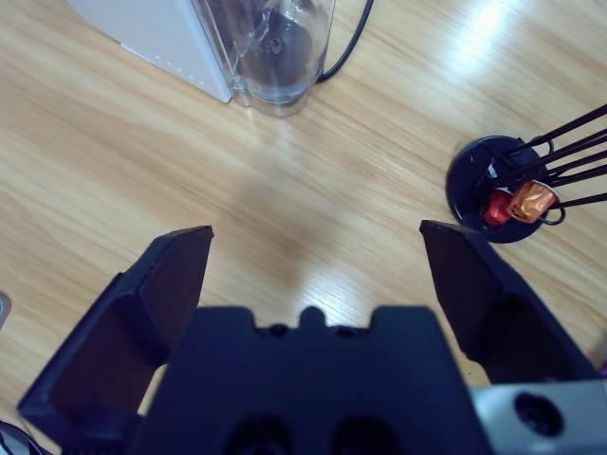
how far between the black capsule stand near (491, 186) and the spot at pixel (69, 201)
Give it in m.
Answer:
0.411 m
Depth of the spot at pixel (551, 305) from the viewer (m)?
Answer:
0.294 m
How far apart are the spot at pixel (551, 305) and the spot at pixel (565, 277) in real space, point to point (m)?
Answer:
0.035 m
